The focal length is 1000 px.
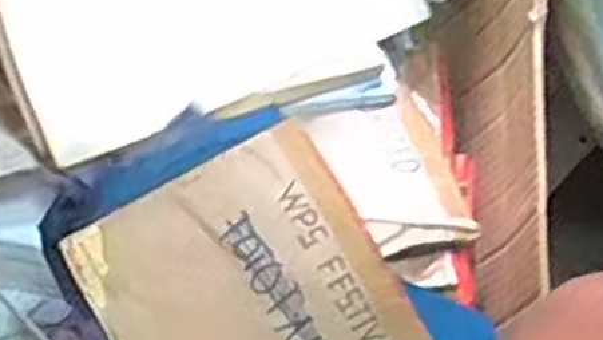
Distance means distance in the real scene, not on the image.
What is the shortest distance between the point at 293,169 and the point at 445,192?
0.441ft

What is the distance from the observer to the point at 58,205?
1.835 feet

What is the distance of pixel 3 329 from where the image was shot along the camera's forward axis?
68.7 centimetres

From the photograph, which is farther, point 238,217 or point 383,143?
point 383,143

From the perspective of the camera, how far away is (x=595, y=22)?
684 mm

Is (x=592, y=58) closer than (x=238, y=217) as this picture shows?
No

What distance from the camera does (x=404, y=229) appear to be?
663mm

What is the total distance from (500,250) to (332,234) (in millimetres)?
137

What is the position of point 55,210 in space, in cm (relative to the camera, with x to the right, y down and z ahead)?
(-13.7, 2.3, 56.3)

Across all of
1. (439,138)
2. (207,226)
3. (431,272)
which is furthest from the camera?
(439,138)

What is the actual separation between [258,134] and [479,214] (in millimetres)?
191

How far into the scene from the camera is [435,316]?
647 mm

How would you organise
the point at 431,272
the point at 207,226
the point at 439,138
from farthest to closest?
the point at 439,138 → the point at 431,272 → the point at 207,226

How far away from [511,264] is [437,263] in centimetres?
5.3

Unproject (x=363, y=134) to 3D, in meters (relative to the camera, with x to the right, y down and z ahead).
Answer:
(0.044, -0.025, 0.706)

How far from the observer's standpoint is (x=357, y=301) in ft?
2.034

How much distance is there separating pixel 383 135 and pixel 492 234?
10.5cm

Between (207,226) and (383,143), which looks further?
(383,143)

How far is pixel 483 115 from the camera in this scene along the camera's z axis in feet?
2.374

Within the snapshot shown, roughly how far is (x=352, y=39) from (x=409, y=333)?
24.5 centimetres

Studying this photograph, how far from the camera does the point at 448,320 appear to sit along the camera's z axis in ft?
2.133

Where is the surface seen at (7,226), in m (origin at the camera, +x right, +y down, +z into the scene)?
(-0.203, 0.040, 0.701)

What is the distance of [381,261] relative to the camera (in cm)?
63.7
